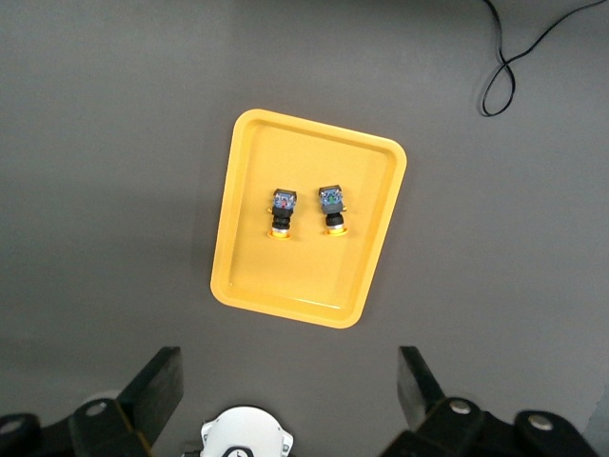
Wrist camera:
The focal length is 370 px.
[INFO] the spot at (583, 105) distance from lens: 55 cm
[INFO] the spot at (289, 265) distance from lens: 64 cm
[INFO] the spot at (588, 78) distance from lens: 53 cm
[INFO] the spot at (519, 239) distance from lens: 61 cm
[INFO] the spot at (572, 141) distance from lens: 56 cm
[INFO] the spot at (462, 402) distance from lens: 11 cm
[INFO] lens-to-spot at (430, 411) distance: 11 cm
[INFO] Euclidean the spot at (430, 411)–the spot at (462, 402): 1 cm
